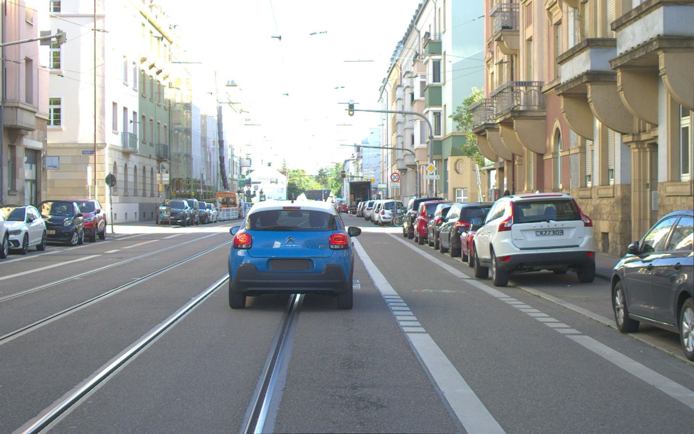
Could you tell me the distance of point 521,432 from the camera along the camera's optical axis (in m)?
8.15

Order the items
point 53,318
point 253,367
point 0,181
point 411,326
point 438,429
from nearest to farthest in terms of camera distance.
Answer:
point 438,429 < point 253,367 < point 411,326 < point 53,318 < point 0,181

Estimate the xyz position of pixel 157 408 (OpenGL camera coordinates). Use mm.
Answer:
(-1351, -1405, -8926)

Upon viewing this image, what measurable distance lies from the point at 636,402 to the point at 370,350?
347 centimetres

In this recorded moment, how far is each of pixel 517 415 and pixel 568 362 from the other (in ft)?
10.1

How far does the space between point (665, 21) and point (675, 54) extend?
3.06ft

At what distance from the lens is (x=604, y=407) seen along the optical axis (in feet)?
30.4

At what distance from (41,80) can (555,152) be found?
2204 cm

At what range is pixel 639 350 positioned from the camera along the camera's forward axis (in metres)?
12.9

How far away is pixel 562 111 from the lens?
40.2 meters

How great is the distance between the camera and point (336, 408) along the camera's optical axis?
357 inches

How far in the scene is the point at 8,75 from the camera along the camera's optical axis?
47.5m

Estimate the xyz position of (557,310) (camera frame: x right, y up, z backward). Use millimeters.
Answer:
(2994, -1368, -17388)

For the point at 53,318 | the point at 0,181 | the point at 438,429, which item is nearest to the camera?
the point at 438,429

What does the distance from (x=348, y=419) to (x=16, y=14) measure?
140 feet

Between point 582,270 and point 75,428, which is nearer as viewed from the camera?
point 75,428

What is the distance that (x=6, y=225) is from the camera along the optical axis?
108 feet

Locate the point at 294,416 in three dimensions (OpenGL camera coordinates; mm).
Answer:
(-355, -1414, -8662)

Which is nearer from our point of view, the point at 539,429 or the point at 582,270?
the point at 539,429

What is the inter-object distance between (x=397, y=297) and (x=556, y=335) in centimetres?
526

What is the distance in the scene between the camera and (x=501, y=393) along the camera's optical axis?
32.3ft

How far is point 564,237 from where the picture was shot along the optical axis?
21.9m
